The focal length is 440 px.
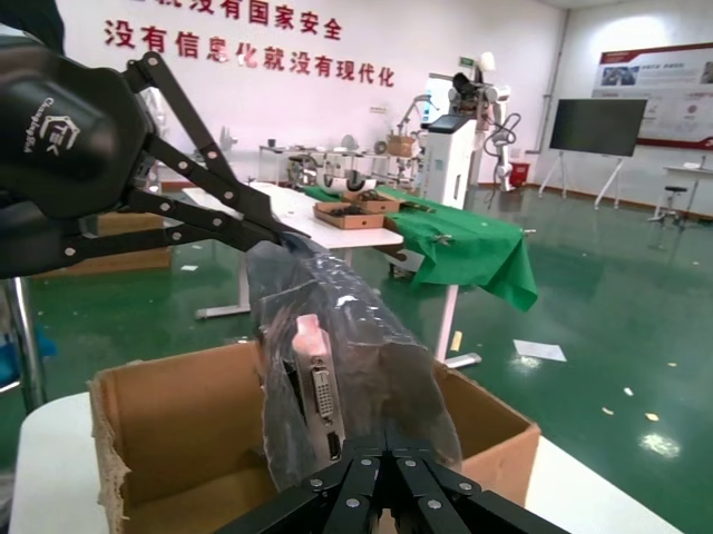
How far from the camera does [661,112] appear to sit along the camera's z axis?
21.677ft

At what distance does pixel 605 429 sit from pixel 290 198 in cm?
174.7

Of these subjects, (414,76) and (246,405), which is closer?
(246,405)

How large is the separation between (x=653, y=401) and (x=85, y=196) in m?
2.44

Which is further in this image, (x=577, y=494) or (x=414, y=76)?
(x=414, y=76)

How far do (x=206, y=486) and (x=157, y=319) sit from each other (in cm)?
215.1

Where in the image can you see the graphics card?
(314, 384)

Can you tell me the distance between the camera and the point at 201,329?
7.652ft

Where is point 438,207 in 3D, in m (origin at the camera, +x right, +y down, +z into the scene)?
(0.407, -0.320, 2.240)

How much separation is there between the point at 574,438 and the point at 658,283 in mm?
2883

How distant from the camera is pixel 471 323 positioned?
8.840 feet

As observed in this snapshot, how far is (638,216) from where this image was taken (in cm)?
704.2

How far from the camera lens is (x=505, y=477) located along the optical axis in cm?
34.9

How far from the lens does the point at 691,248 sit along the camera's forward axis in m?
5.41

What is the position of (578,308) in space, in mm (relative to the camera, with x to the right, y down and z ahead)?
(1562, 277, 3085)

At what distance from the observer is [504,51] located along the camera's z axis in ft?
26.09

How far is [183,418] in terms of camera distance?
1.460 feet
